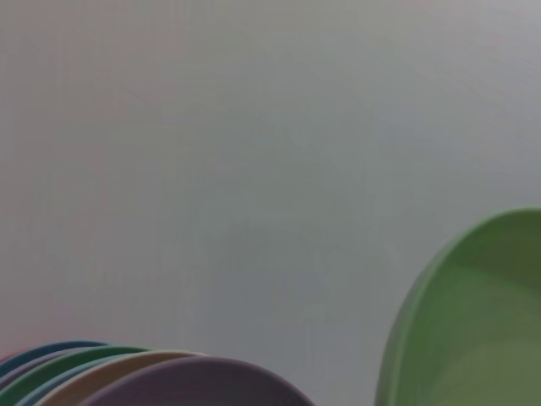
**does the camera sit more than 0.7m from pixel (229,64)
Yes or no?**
No.

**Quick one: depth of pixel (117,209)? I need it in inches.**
14.3

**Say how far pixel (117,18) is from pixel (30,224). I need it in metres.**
0.165

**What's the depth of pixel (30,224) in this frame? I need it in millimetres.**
357

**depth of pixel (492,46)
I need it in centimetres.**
42.5

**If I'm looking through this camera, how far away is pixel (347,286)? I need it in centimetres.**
37.9

